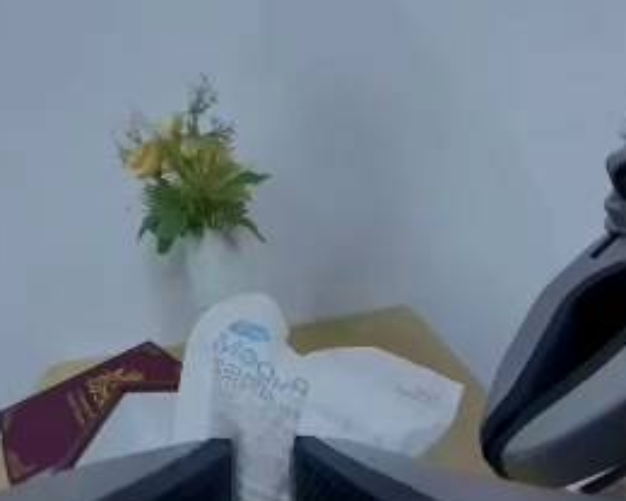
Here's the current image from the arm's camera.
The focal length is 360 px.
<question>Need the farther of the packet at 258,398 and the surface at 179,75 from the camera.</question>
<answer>the surface at 179,75</answer>
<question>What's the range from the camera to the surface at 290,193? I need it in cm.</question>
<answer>50.7cm</answer>
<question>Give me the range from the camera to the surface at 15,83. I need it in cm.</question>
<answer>40.6cm</answer>
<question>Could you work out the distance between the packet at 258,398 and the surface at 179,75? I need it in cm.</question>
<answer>47.1cm</answer>
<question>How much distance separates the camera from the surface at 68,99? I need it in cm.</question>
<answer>42.7cm</answer>
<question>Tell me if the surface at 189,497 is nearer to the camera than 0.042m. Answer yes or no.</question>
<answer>no</answer>
